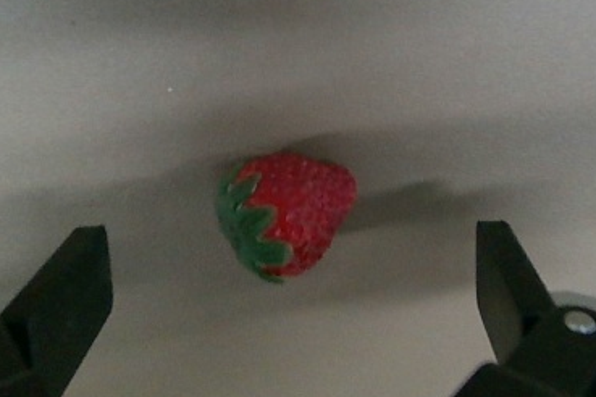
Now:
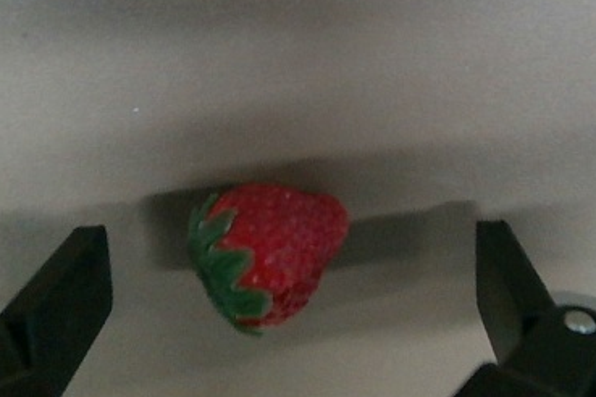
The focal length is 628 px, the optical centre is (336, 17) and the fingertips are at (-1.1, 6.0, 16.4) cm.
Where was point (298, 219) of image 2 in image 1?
[314, 183]
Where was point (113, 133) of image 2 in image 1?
[137, 114]
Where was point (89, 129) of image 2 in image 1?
[113, 113]
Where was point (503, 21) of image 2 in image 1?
[493, 12]
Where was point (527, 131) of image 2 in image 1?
[515, 109]
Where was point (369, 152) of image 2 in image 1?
[375, 128]
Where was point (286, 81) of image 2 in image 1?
[302, 65]
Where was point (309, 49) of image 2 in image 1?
[322, 36]
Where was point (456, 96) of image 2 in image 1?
[452, 78]
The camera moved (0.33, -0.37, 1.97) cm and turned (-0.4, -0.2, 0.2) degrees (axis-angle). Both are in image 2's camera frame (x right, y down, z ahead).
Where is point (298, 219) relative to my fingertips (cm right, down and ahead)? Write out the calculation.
Match in image 1: (314, 183)
Lens distortion: small
Without the rotation = (314, 183) rotated by (0.4, 0.2, -0.2) degrees = (317, 178)
Parallax in y = 178 - 219 = -41 px
Pixels from centre = 178 - 17 = 161 px
Depth = (focal length * move down - pixels from centre * move ahead) / parallax = (628 * (-0.37) - 161 * 1.97) / (-41) = (-232.36 - 317.17) / (-41) = -549.53 / (-41) = 13.4 cm
Right of the camera = (x - centre x) * depth / focal length = (298 - 336) * 13.4 / 628 = -0.8 cm
Down from the camera = (y - centre y) * depth / focal length = (219 - 17) * 13.4 / 628 = 4.3 cm
Offset = (right, down, depth) - fingertips = (-0.8, 4.3, 13.4) - (-1.1, 6.0, 16.4) = (0.3, -1.7, -3.0) cm
If I closed now, would that point be between the fingertips? no
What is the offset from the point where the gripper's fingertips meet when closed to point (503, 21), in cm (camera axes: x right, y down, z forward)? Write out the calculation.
Match in image 1: (493, 12)
Lens distortion: small
Without the rotation = (493, 12) rotated by (0.4, 0.2, -0.2) degrees = (495, 7)
Parallax in y = 7 - 21 = -14 px
Pixels from centre = 7 - 17 = -10 px
Depth = (focal length * move down - pixels from centre * move ahead) / parallax = (628 * (-0.37) - (-10) * 1.97) / (-14) = (-232.36 - (-19.7)) / (-14) = -212.66 / (-14) = 15.2 cm
Right of the camera = (x - centre x) * depth / focal length = (503 - 336) * 15.2 / 628 = 4.0 cm
Down from the camera = (y - centre y) * depth / focal length = (21 - 17) * 15.2 / 628 = 0.1 cm
Offset = (right, down, depth) - fingertips = (4.0, 0.1, 15.2) - (-1.1, 6.0, 16.4) = (5.1, -5.9, -1.2) cm
If I closed now, would that point be between the fingertips? no
